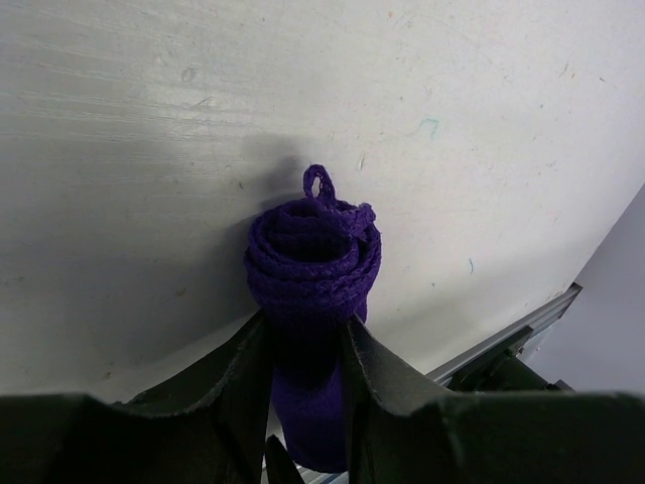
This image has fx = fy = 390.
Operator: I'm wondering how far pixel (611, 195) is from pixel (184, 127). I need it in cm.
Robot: ~50.6cm
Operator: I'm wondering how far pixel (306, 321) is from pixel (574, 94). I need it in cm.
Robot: ~22.3cm
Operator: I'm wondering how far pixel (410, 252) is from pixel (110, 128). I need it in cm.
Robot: ~15.9cm
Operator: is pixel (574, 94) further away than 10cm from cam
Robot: yep
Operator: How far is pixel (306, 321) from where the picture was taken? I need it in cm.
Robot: ~12.2cm
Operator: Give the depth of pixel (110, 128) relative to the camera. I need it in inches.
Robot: ~3.4in
